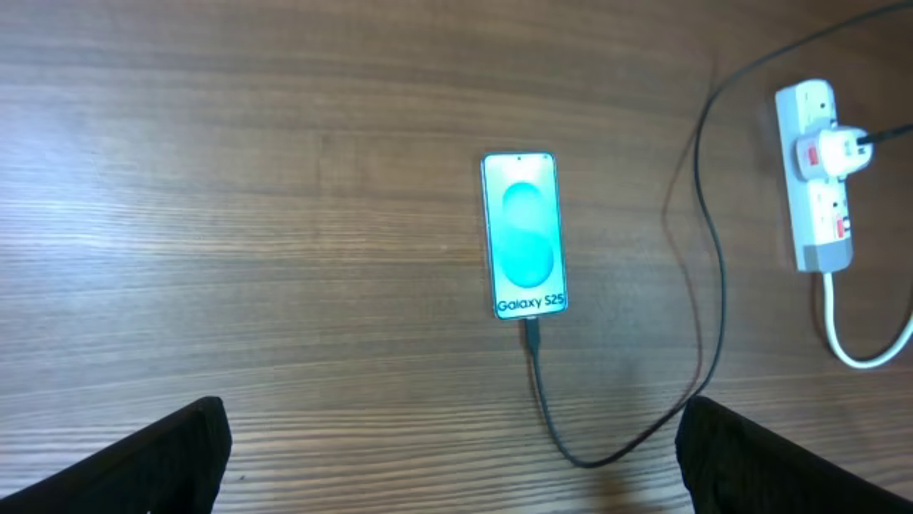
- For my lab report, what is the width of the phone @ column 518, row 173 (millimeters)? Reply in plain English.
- The phone @ column 518, row 173 is approximately 68 mm in width.
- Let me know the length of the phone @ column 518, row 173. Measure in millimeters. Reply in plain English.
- The span of the phone @ column 518, row 173 along its longest direction is 147 mm.
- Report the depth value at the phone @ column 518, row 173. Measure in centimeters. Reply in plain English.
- The phone @ column 518, row 173 has a depth from the camera of 41.5 cm.
